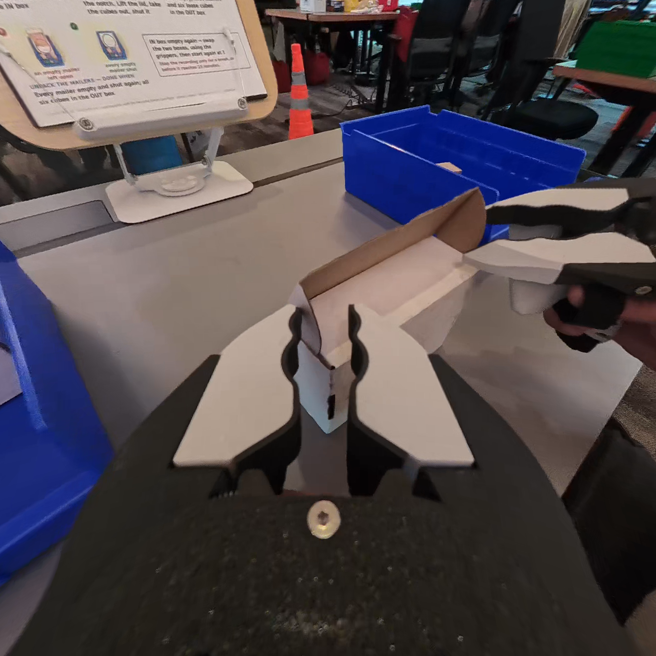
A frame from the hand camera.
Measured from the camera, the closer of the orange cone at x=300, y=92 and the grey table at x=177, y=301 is the grey table.
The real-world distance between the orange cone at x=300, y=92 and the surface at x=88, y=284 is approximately 190.4 centimeters.
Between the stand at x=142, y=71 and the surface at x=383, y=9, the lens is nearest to the stand at x=142, y=71.
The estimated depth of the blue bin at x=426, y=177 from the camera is 35.6 centimeters.
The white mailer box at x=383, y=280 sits 17.9 centimeters from the camera.
